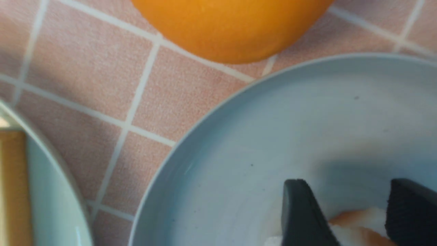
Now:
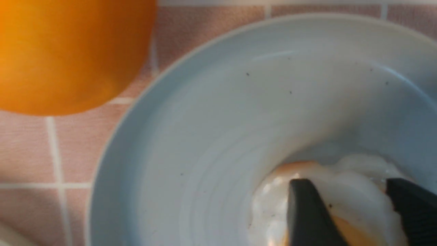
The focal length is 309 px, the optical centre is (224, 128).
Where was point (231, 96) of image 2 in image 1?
[336, 109]
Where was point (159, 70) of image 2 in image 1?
[278, 58]
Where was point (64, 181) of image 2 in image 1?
[133, 123]
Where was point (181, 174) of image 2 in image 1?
[252, 163]
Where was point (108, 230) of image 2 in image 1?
[161, 189]
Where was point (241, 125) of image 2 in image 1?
[329, 140]
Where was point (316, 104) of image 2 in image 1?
[404, 149]
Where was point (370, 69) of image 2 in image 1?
out of view
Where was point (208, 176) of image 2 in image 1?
[275, 176]
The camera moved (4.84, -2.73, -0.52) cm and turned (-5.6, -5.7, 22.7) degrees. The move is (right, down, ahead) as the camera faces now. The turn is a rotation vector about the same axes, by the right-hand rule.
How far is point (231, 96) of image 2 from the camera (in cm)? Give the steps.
Same point in image 1: (336, 109)
Lens distortion: small
Without the rotation = (336, 109) rotated by (5.6, 5.7, -22.7) degrees = (350, 27)
Disparity in x = 350 − 231 = 119 px
Pixels from centre = 350 − 224 = 126 px
Depth = (focal length × move right − pixels from centre × move ahead) ÷ disparity = (309 × 4.84 − 126 × (-0.52)) ÷ 119 = (1495.56 − (-65.52)) ÷ 119 = 1561.08 ÷ 119 = 13.1 cm
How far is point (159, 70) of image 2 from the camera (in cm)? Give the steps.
Same point in image 1: (278, 58)
Lens distortion: small
Without the rotation = (278, 58) rotated by (5.6, 5.7, -22.7) degrees = (273, 2)
Disparity in x = 273 − 159 = 114 px
Pixels from centre = 273 − 224 = 49 px
Depth = (focal length × move right − pixels from centre × move ahead) ÷ disparity = (309 × 4.84 − 49 × (-0.52)) ÷ 114 = (1495.56 − (-25.48)) ÷ 114 = 1521.04 ÷ 114 = 13.3 cm
